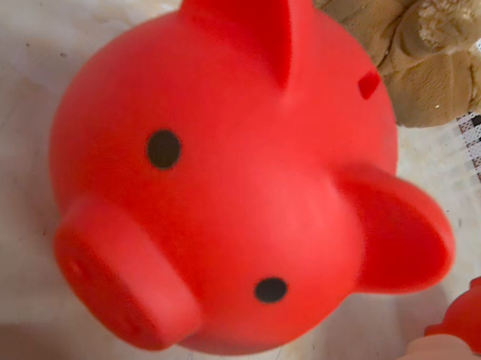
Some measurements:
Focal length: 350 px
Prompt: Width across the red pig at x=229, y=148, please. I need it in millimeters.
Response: About 92 mm.

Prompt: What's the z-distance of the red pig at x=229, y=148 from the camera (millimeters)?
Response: About 74 mm.

